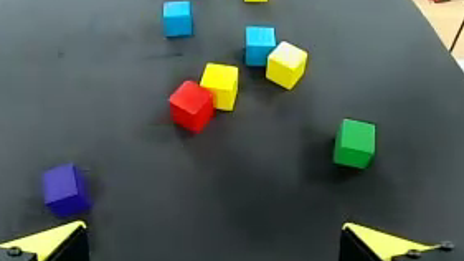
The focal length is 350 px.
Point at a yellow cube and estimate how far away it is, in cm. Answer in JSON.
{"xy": [286, 65], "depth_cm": 32.9}
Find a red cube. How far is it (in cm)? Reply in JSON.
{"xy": [190, 101], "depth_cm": 30.6}
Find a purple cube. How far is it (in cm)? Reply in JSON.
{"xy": [66, 197], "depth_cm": 25.1}
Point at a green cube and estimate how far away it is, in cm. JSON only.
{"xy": [355, 139], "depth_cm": 27.3}
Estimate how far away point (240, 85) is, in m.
0.35
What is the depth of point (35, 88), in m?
0.36
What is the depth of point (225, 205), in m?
0.27
